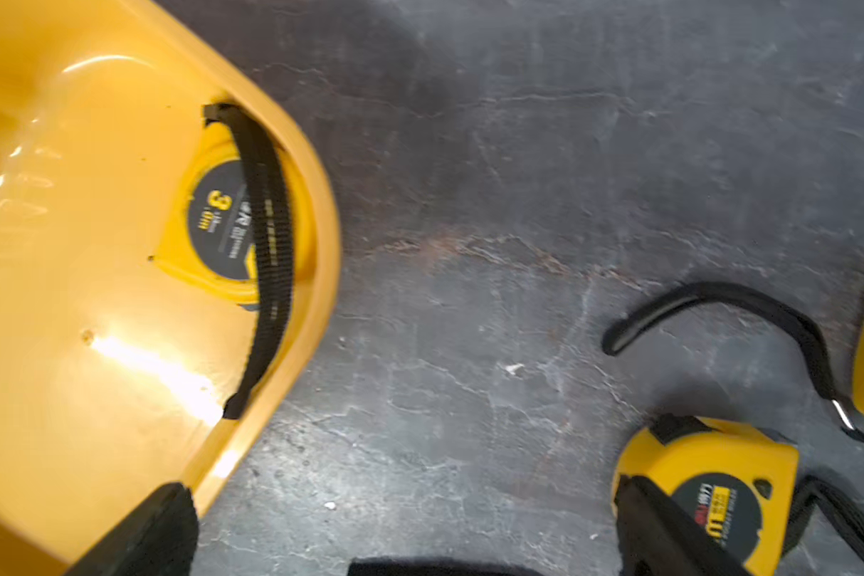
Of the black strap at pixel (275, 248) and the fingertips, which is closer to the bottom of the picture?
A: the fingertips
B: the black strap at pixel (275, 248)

A: the fingertips

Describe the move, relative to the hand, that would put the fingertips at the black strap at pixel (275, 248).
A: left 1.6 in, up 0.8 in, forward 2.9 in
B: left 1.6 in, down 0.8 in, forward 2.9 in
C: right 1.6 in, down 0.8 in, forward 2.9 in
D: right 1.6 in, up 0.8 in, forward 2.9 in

A: left 1.6 in, up 0.8 in, forward 2.9 in

